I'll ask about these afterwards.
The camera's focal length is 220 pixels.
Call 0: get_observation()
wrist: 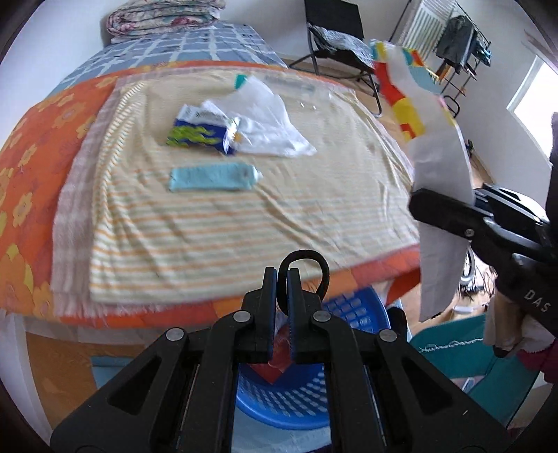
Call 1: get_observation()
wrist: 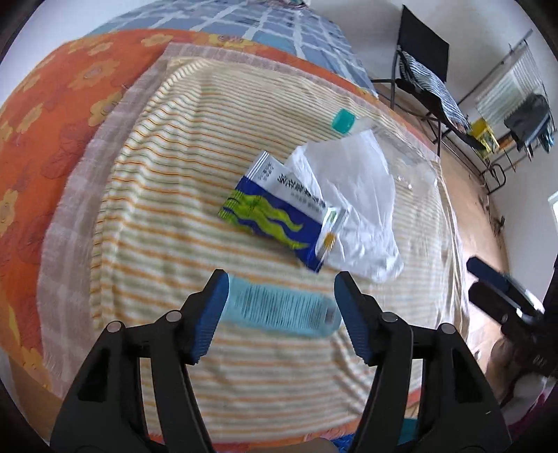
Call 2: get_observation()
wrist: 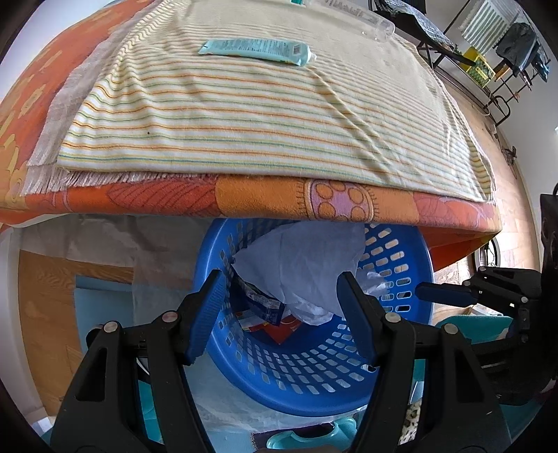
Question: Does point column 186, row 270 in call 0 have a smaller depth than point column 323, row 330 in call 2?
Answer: yes

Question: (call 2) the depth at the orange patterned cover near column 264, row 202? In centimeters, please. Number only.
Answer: 12.7

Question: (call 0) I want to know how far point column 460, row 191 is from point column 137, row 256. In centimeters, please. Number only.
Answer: 26.3

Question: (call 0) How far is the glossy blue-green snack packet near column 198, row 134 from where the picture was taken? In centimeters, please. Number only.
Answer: 25.5

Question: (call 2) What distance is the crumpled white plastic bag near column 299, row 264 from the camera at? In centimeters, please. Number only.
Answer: 28.8

